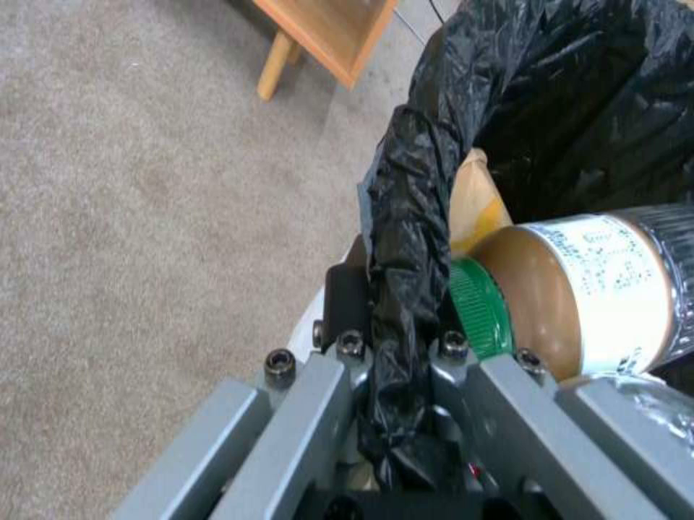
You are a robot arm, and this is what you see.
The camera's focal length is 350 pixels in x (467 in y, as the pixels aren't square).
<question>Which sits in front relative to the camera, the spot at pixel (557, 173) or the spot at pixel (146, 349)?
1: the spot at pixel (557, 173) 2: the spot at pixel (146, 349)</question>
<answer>1</answer>
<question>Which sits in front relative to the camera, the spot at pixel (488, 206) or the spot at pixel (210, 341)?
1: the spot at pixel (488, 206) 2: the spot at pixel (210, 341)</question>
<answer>1</answer>
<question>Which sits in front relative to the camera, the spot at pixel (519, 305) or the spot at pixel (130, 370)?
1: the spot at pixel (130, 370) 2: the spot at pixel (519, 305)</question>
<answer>2</answer>
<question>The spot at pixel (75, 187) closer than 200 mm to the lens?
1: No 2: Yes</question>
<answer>1</answer>
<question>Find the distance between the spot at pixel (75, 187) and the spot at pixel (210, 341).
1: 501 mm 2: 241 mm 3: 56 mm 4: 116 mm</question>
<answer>2</answer>
